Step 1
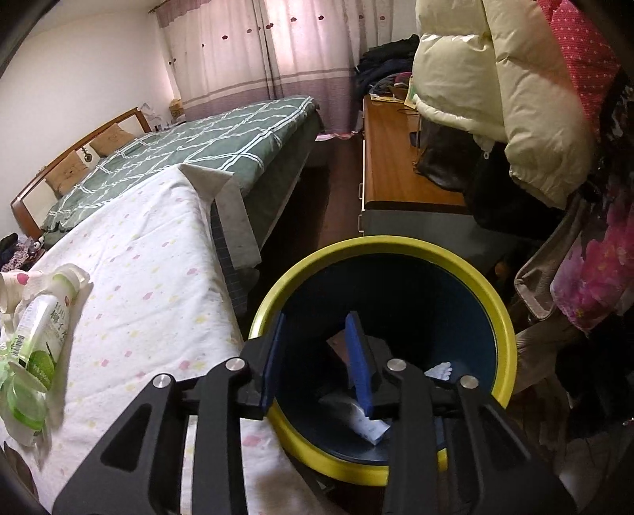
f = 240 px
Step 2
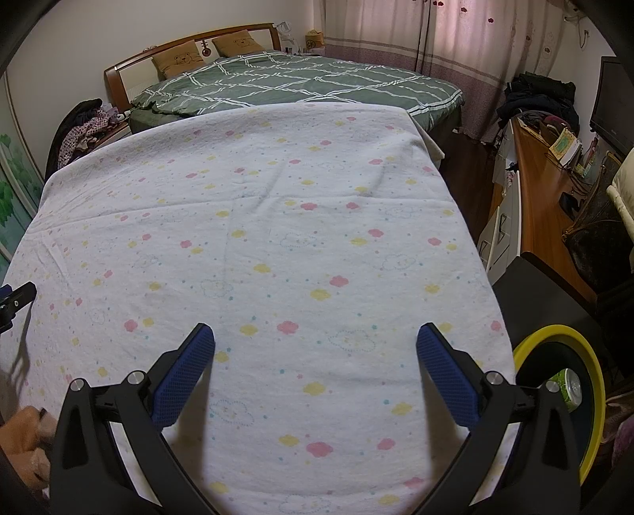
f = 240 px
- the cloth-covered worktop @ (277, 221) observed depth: 6.3 in
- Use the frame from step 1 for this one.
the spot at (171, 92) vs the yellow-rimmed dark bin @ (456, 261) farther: the spot at (171, 92)
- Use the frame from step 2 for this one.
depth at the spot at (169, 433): 3.2 in
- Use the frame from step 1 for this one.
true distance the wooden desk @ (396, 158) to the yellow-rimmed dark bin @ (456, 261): 22.2 in
